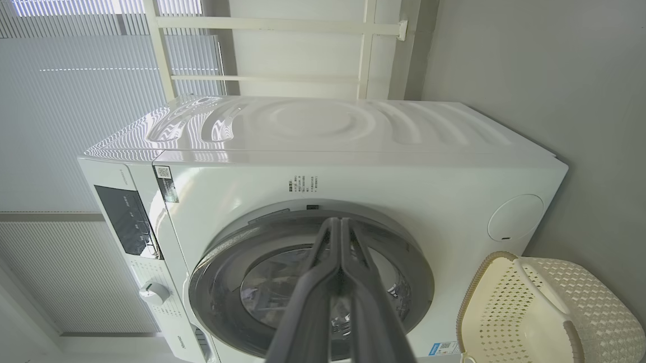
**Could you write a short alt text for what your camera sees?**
A sideways view of a robot gripper in front of a white front-loading washer, with a cream basket nearby.

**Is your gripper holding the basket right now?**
No, my gripper isn't holding the basket.

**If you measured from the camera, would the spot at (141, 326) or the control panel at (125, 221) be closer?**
control panel at (125, 221)

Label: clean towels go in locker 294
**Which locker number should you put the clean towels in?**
Locker 294

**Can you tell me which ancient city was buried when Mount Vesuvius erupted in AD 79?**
Pompeii was buried by that eruption, along with nearby towns such as Herculaneum.

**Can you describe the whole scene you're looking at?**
I see a white front-loading machine with a round, dark-rimmed door, and the picture is turned on its side. A cream basket with small holes sits on the grey floor beside it, and my dark gripper reaches in front of the door. There are white rails and ribbed panels in the background.

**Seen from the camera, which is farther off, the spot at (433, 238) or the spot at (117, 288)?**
spot at (117, 288)

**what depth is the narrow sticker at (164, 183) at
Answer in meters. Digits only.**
0.4

